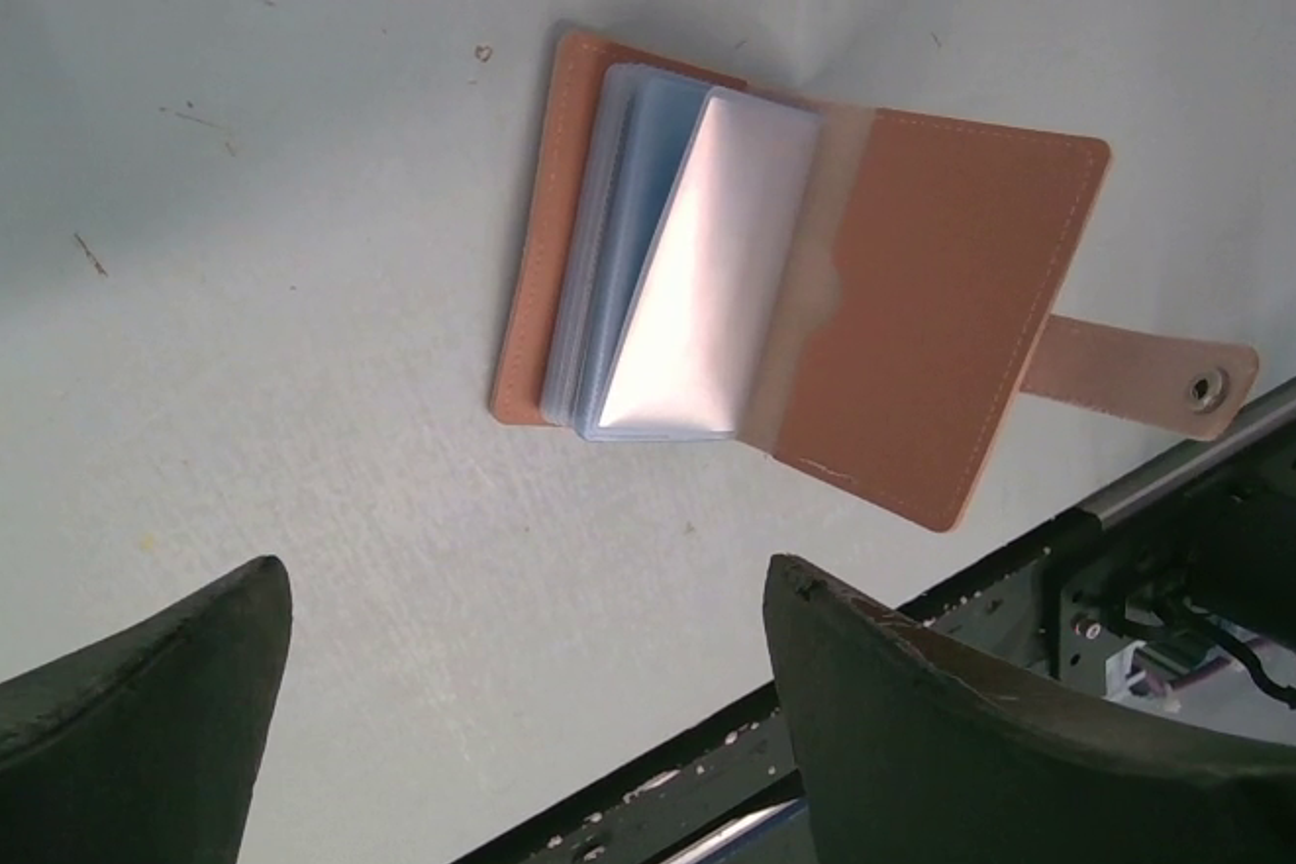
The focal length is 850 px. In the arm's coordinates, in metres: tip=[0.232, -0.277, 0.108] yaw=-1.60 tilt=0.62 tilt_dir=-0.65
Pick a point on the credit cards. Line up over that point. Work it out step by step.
Credit cards: pixel (689, 275)
Where the gripper would land: (391, 414)
Offset right in the picture ≈ 0.078 m
Offset up in the picture ≈ 0.036 m
Picture right, in the arm's axes = (cos(yaw), sin(yaw)) = (cos(-1.60), sin(-1.60)) = (-0.029, -1.000)
Picture up, in the arm's axes = (-sin(yaw), cos(yaw)) = (1.000, -0.029)
Move = offset right × picture right + offset up × picture up = 0.078 × (-0.029, -1.000) + 0.036 × (1.000, -0.029) = (0.034, -0.079) m
Goal = tip + move = (0.232, -0.277) + (0.034, -0.079) = (0.266, -0.356) m
Distance to move = √(0.034² + (-0.079)²) = 0.086 m
Lined up before moving (within 0.02 m)? 0.086 ≥ 0.02, so no
